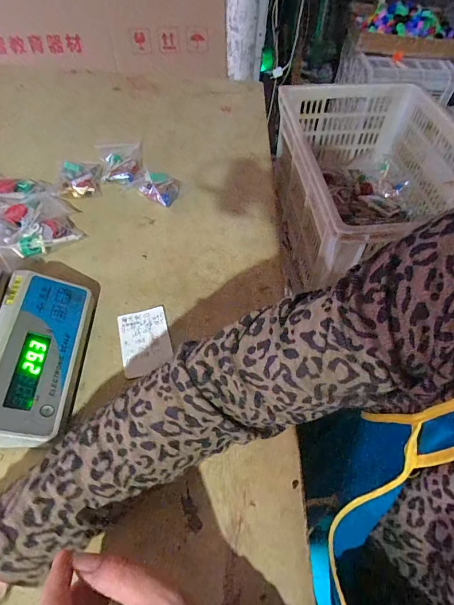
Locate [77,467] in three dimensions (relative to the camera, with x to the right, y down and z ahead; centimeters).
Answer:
(-11.3, 12.4, 27.6)

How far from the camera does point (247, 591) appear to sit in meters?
0.32

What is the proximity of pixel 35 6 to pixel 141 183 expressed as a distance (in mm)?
1112

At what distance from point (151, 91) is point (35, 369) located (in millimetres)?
723

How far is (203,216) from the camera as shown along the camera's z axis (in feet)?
1.96

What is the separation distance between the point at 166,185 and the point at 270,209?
180 millimetres

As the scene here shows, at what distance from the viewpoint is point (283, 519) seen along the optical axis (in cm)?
34.7

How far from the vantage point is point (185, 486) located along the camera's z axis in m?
0.36

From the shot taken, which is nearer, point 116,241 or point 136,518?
point 136,518

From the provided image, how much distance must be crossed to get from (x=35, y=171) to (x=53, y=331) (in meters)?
0.38

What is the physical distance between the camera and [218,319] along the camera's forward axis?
18.81 inches

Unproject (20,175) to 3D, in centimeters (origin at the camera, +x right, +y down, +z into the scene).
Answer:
(-35.9, -22.1, 63.6)

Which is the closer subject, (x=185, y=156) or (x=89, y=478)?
(x=89, y=478)

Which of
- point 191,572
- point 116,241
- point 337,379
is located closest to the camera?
point 337,379

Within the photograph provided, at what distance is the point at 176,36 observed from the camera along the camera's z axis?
4.195 ft

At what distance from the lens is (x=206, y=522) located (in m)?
0.34

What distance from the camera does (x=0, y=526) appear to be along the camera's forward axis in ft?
0.87

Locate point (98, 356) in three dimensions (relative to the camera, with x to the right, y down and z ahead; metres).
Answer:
(-0.154, 0.064, 0.440)

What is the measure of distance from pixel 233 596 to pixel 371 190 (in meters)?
0.80

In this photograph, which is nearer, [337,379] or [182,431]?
[337,379]

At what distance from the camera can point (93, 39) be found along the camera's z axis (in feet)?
4.27

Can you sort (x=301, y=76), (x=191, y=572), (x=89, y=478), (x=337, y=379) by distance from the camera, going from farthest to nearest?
1. (x=301, y=76)
2. (x=191, y=572)
3. (x=89, y=478)
4. (x=337, y=379)

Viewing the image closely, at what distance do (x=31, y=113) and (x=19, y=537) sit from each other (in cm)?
78.6
